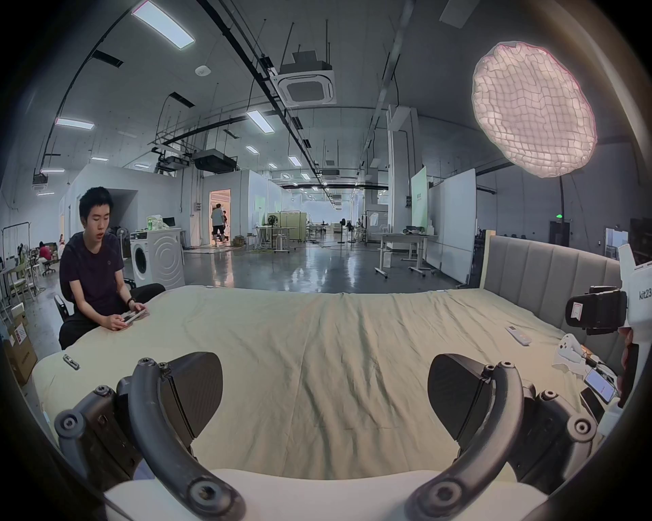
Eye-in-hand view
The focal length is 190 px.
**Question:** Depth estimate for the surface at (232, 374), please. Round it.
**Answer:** 40cm

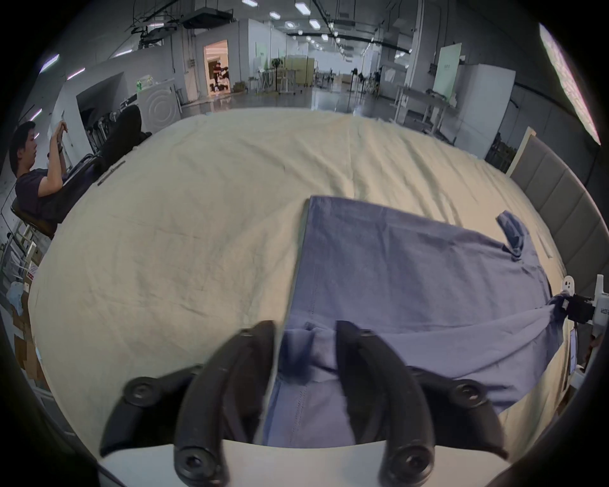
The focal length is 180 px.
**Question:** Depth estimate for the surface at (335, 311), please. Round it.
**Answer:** 16cm

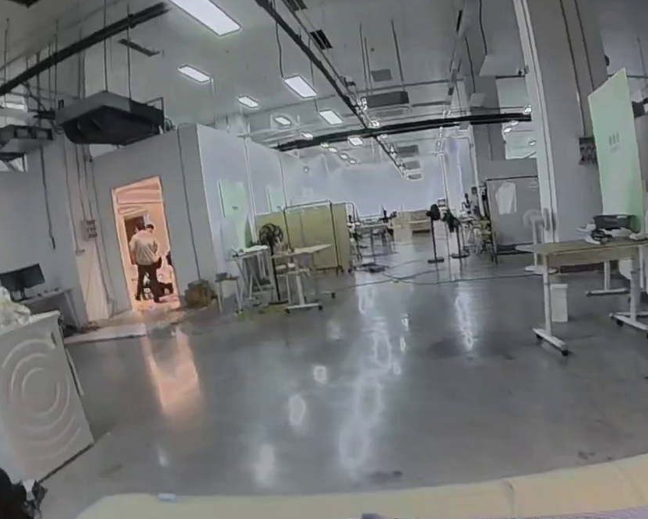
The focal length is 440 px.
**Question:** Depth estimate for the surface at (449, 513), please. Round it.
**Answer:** 74cm

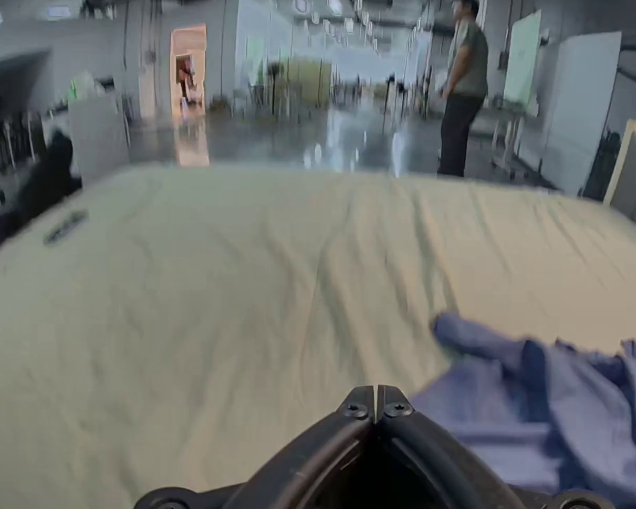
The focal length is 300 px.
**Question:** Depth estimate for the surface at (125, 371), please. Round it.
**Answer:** 29cm

